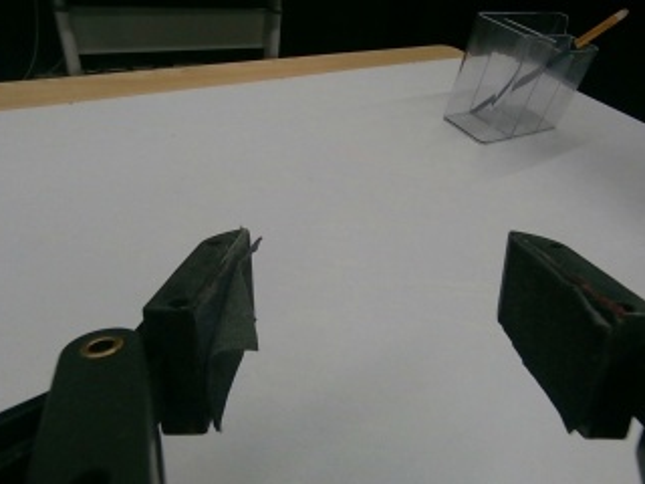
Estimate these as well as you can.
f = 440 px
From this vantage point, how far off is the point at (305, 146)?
36.1 cm.

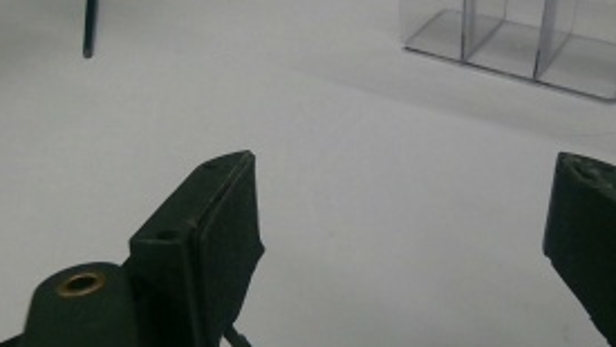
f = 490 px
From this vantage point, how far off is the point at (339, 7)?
34.3 cm.

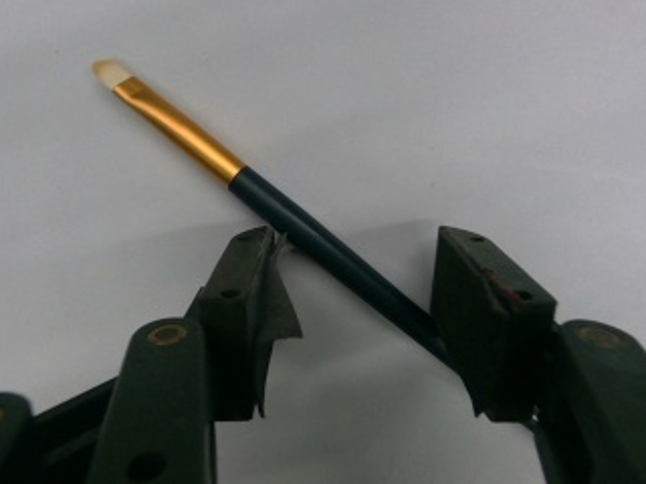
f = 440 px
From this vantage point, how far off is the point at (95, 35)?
10.5 cm.

